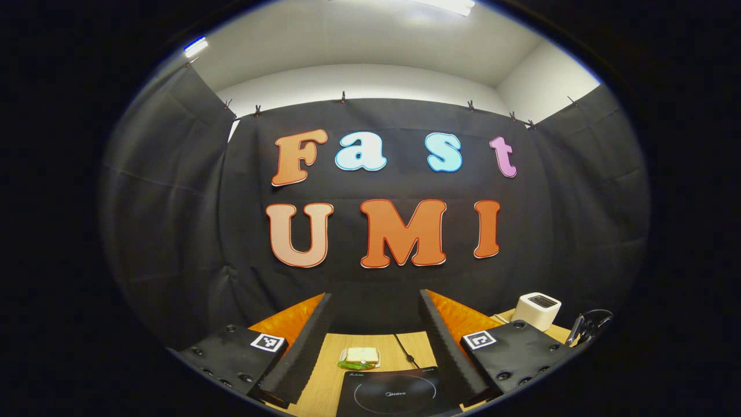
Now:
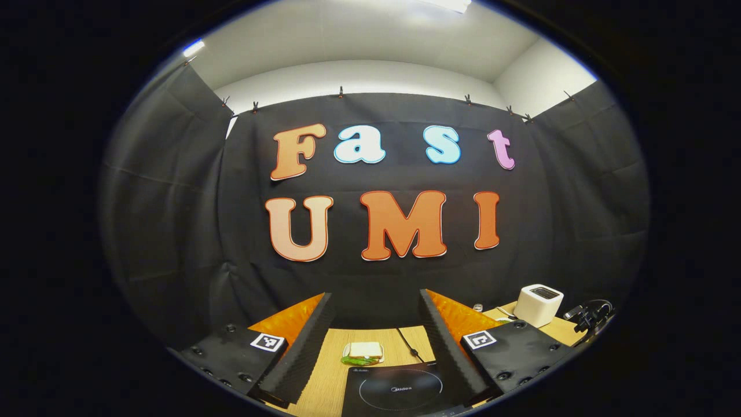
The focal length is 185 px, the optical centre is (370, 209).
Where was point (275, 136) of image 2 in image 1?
[277, 141]
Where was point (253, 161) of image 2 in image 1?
[255, 166]
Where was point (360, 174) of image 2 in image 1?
[361, 182]
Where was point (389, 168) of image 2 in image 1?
[390, 176]
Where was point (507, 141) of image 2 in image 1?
[509, 148]
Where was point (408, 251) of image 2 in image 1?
[408, 259]
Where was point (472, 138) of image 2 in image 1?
[474, 146]
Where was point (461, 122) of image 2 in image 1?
[463, 129]
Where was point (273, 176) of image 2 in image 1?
[274, 181]
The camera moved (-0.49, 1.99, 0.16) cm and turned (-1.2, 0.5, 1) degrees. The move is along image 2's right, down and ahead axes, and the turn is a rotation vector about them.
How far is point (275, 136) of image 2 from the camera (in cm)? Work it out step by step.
Match in image 1: (277, 141)
Lens distortion: too large to triangulate
Estimated depth ≈ 75.8 cm
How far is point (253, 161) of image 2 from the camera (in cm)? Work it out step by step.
Match in image 1: (255, 166)
Lens distortion: too large to triangulate
Estimated depth ≈ 74.0 cm
